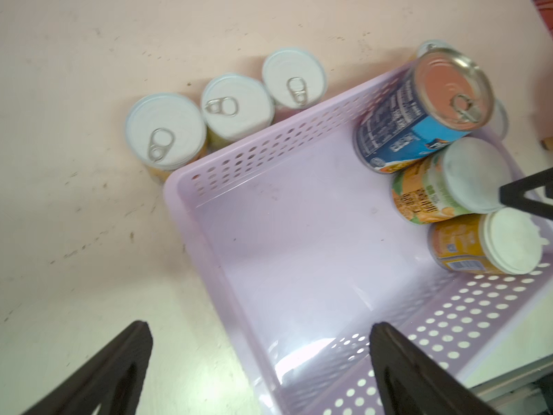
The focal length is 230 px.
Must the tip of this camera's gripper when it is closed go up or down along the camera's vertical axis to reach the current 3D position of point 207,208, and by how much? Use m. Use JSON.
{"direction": "up", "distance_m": 0.048}

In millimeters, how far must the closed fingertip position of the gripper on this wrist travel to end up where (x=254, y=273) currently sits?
167

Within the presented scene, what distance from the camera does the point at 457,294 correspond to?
0.952 feet

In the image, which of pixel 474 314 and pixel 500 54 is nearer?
pixel 474 314

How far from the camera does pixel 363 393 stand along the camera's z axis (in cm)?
23.0

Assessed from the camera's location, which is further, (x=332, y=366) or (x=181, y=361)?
(x=332, y=366)

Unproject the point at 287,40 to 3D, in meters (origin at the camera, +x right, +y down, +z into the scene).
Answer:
(0.015, -0.235, 0.347)

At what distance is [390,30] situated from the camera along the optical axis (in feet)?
1.306

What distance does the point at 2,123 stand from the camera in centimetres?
23.4

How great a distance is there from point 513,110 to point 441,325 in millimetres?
380

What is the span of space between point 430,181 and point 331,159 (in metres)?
0.112

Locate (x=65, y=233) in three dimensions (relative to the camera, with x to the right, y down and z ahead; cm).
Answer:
(-22.1, 2.6, 22.6)

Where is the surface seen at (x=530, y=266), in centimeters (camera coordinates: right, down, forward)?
(25.3, 5.6, 25.4)

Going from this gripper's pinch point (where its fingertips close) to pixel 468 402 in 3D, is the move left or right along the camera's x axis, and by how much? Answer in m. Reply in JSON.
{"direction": "right", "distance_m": 0.056}

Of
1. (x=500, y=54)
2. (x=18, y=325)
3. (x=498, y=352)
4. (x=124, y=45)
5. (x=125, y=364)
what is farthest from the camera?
(x=500, y=54)

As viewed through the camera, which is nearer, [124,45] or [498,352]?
[124,45]

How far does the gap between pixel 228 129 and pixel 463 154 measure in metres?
0.239

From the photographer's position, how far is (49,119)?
0.246 meters

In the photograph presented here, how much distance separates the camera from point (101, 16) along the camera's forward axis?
0.948 feet

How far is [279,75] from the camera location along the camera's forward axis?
0.258 metres

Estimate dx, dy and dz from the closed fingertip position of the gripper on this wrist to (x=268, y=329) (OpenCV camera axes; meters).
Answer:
(-0.002, 0.074, 0.155)

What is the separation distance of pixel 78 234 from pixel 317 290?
0.873ft

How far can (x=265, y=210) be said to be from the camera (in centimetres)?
28.0

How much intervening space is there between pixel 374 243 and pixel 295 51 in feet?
0.778

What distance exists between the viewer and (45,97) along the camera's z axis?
250 millimetres

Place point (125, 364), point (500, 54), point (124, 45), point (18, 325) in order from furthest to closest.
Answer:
point (500, 54)
point (124, 45)
point (18, 325)
point (125, 364)

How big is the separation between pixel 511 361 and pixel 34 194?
23.03 inches
